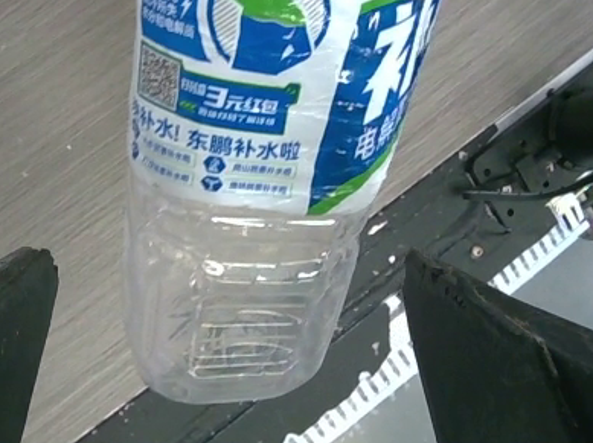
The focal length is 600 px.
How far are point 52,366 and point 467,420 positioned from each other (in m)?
0.363

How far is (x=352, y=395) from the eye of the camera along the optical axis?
48.5 centimetres

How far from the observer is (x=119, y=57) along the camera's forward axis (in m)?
0.398

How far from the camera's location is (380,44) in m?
0.116

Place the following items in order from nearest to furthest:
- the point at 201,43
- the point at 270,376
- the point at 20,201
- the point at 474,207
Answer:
the point at 201,43 < the point at 270,376 < the point at 20,201 < the point at 474,207

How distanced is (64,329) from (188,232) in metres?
0.309

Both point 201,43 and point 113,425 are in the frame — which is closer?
point 201,43

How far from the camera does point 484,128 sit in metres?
0.495

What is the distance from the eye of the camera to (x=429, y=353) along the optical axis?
0.134 metres

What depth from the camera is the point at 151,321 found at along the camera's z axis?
0.166 metres

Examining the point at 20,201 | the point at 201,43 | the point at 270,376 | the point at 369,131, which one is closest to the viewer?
the point at 201,43

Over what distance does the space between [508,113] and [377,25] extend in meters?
0.422

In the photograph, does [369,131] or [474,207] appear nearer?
[369,131]

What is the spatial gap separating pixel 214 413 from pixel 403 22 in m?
0.390

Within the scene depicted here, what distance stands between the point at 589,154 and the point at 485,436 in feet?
1.373

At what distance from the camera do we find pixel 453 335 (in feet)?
0.395

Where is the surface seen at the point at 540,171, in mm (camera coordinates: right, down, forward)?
(197, -42, 502)

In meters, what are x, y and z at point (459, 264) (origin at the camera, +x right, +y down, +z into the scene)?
(0.130, 0.034, 0.499)

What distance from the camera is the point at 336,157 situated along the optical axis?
130 mm

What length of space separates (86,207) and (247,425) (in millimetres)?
204

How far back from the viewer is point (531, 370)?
90 millimetres

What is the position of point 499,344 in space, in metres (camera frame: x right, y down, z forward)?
(0.032, 0.020, 0.100)
